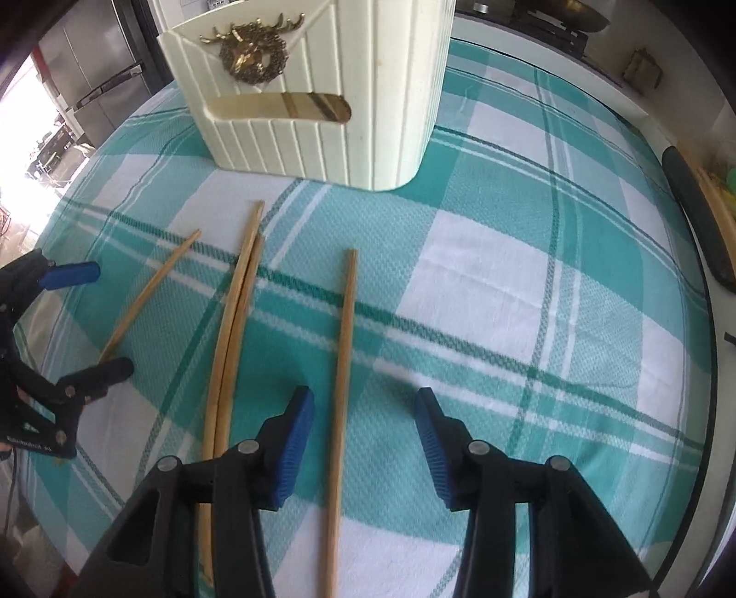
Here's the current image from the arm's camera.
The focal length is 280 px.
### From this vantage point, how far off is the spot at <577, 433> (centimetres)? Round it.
11 centimetres

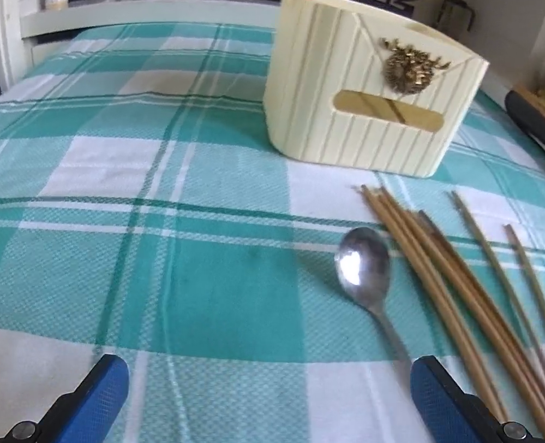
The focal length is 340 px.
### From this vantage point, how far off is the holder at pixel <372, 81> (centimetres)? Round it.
21 centimetres

